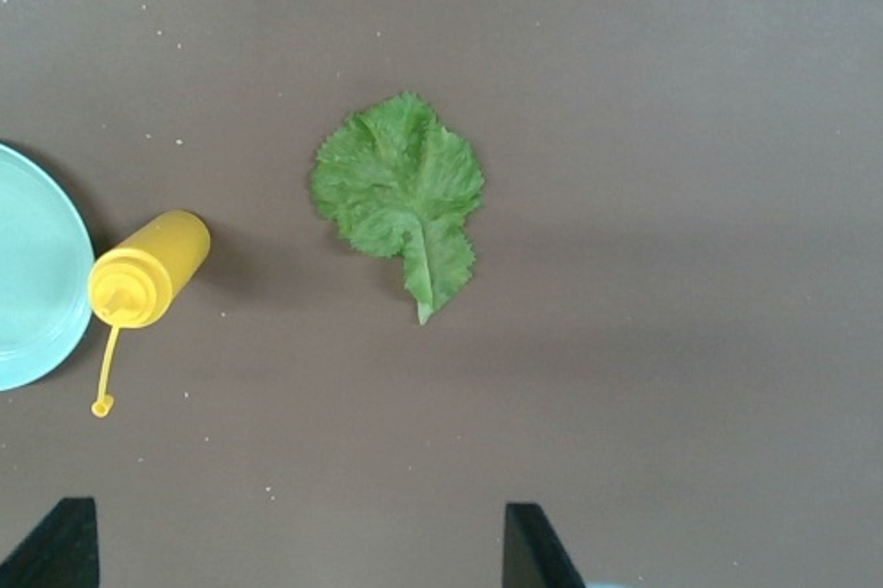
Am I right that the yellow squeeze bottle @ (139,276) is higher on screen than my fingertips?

yes

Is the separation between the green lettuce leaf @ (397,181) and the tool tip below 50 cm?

yes

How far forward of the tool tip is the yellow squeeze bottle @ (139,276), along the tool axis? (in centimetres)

22.3 cm

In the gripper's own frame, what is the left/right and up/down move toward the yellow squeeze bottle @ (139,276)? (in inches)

left by 4.1 in / up by 1.1 in

